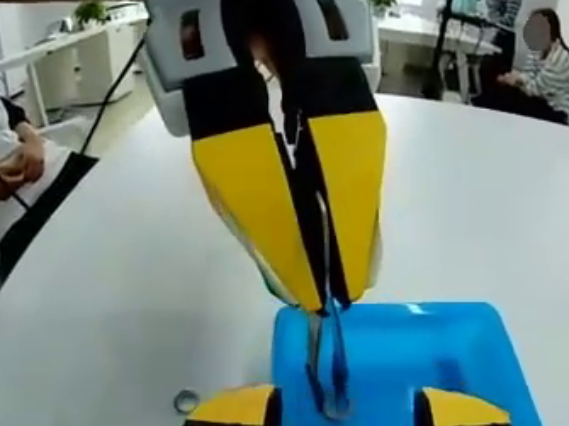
Estimate how far the surface at <568, 340> lies from the surface at <223, 31> in the physical scene.
293 mm.

Estimate the camera's range to the surface at <223, 31>.
102 mm.

Compare the surface at <85, 162> with the surface at <476, 41>: which one is closer to the camera?
The surface at <85, 162>.

